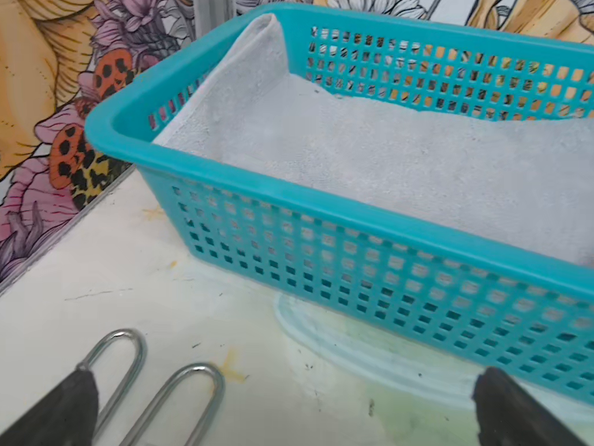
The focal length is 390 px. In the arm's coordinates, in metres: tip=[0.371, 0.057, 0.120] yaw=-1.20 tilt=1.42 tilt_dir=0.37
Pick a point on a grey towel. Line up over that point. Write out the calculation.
Grey towel: at (438, 175)
Spot straight below the gripper: below the image
Error right in the image ≈ 0.108 m
Error up in the image ≈ 0.171 m
Image right, in the arm's axes = (cos(yaw), sin(yaw)) = (cos(-1.20), sin(-1.20)) = (0.362, -0.932)
Image up, in the arm's axes = (-sin(yaw), cos(yaw)) = (0.932, 0.362)
Move = error right · image right + error up · image up = 0.108 · (0.362, -0.932) + 0.171 · (0.932, 0.362) = (0.198, -0.039) m
Target = tip + move = (0.371, 0.057) + (0.198, -0.039) = (0.569, 0.018) m
Distance to move = √(0.198² + (-0.039)²) = 0.202 m
Already lined up (within 0.02 m)? 0.202 ≥ 0.02, so no
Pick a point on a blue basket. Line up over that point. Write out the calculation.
Blue basket: at (346, 259)
Spot straight below the gripper: below the image
Error right in the image ≈ 0.031 m
Error up in the image ≈ 0.082 m
Image right, in the arm's axes = (cos(yaw), sin(yaw)) = (cos(-1.20), sin(-1.20)) = (0.362, -0.932)
Image up, in the arm's axes = (-sin(yaw), cos(yaw)) = (0.932, 0.362)
Move = error right · image right + error up · image up = 0.031 · (0.362, -0.932) + 0.082 · (0.932, 0.362) = (0.088, 0.001) m
Target = tip + move = (0.371, 0.057) + (0.088, 0.001) = (0.459, 0.058) m
Distance to move = √(0.088² + 0.001²) = 0.088 m
Already lined up (within 0.02 m)? 0.088 ≥ 0.02, so no
